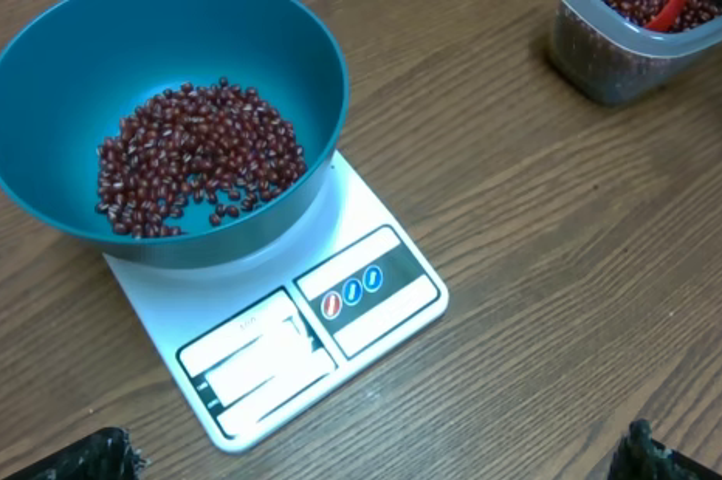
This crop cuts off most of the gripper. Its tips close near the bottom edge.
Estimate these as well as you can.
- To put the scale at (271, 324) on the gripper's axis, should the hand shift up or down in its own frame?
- down
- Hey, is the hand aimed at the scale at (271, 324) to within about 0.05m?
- no
